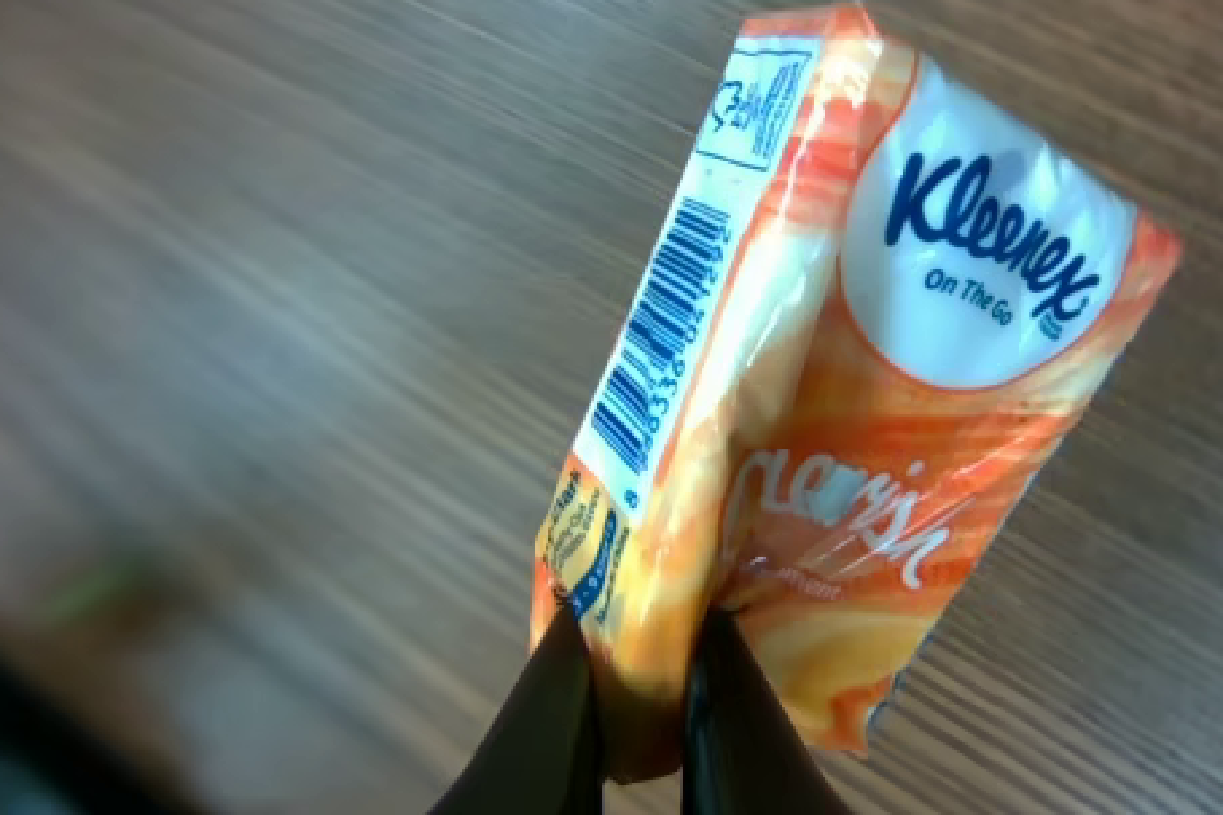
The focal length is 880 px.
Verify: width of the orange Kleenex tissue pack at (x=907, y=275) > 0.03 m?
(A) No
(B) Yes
(B) Yes
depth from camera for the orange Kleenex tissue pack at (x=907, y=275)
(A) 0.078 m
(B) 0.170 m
(A) 0.078 m
